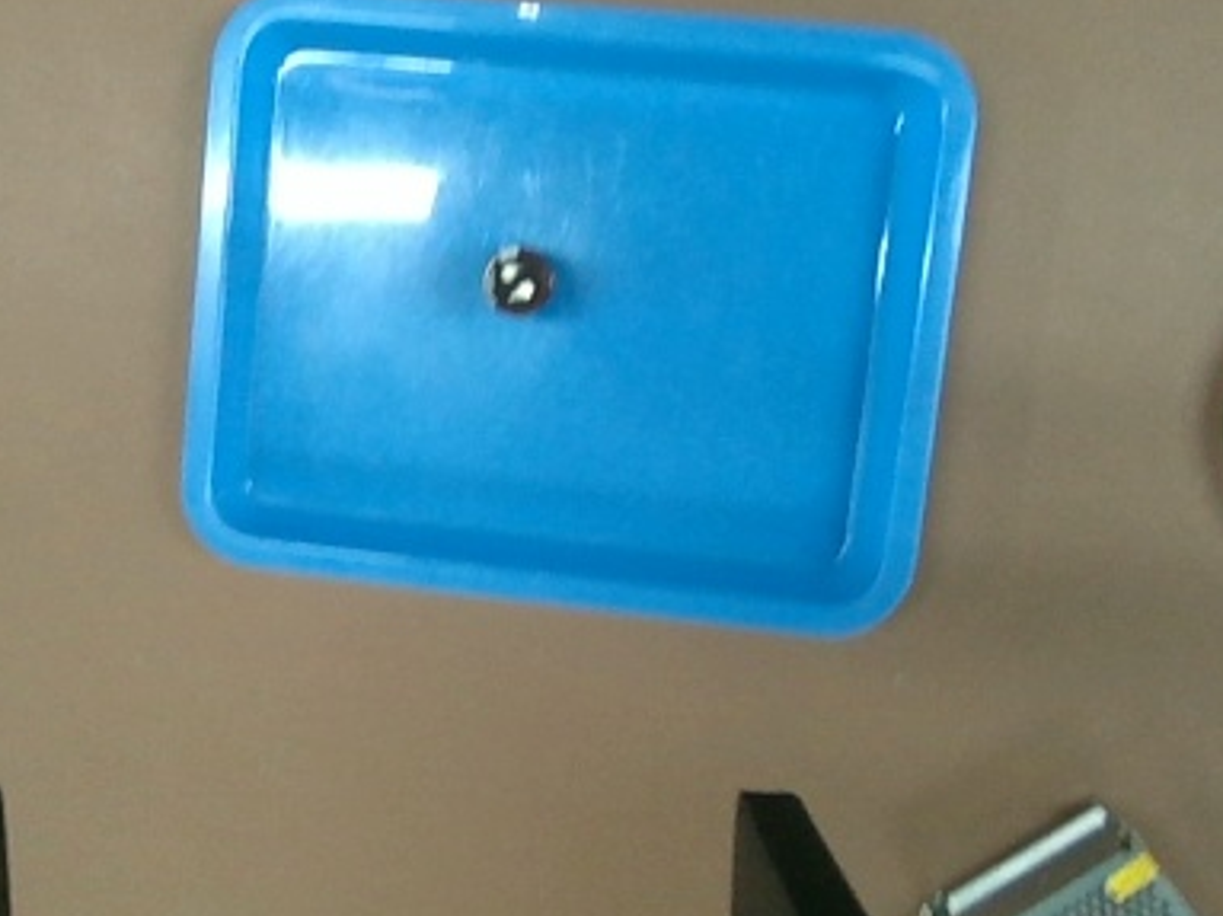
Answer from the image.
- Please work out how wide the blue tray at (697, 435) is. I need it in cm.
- Probably around 33.3 cm.
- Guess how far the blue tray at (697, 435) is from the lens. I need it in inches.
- I'd estimate 22.9 in.
